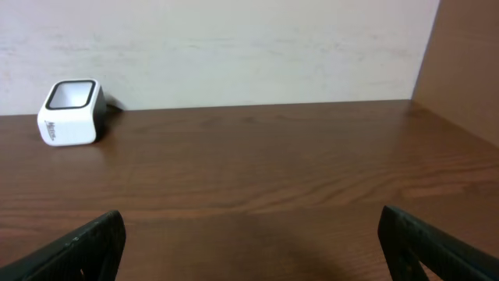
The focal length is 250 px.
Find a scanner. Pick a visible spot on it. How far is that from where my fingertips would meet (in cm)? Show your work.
Where the fingertips would meet: at (246, 232), depth ~ 9.5 cm
Scanner: at (71, 113), depth ~ 41.5 cm
Ahead = object depth - fingertip depth = 41.5 - 9.5 = 32.0 cm
Right of the fingertips ~ -29.1 cm
Down from the fingertips ~ -7.8 cm
Distance = sqrt(ahead**2 + right**2 + down**2) = sqrt(32.0**2 + (-29.1)**2 + (-7.8)**2) = 44.0 cm
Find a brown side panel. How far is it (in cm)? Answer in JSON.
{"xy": [464, 62], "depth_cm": 50.8}
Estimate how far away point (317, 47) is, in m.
0.549
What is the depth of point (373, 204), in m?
0.341
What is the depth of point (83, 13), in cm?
46.5
